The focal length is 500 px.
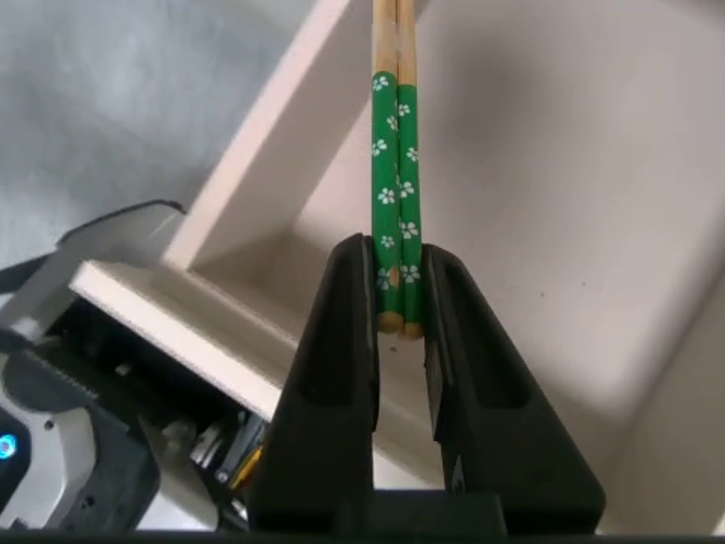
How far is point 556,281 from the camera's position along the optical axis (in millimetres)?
433

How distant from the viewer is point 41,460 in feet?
0.844

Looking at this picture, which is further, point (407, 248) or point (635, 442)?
point (635, 442)

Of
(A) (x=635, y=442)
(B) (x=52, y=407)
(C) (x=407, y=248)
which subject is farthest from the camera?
(A) (x=635, y=442)

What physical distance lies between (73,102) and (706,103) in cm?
100.5

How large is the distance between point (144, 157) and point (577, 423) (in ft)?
2.738

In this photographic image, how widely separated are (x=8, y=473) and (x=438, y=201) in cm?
36.5

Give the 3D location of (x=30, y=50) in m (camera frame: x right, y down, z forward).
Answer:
(-0.645, -0.431, 0.947)

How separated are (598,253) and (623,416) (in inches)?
5.49

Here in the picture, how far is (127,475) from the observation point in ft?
0.879

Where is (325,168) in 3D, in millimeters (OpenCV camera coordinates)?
(-33, -92, 441)

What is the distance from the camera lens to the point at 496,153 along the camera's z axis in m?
0.448

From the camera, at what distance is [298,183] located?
40.2 centimetres

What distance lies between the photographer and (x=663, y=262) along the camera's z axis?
0.424 meters

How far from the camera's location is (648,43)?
1.451 feet

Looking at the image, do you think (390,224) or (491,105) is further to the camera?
(491,105)

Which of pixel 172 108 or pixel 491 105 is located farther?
pixel 172 108

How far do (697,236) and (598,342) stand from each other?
4.87 inches

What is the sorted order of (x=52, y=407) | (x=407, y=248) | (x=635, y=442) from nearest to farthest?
1. (x=407, y=248)
2. (x=52, y=407)
3. (x=635, y=442)

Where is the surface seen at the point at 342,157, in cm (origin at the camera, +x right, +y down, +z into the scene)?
(-1.9, -10.4, 44.9)

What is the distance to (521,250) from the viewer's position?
439 millimetres

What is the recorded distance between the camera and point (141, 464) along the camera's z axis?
0.882 ft

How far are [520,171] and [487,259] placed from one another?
0.085 m
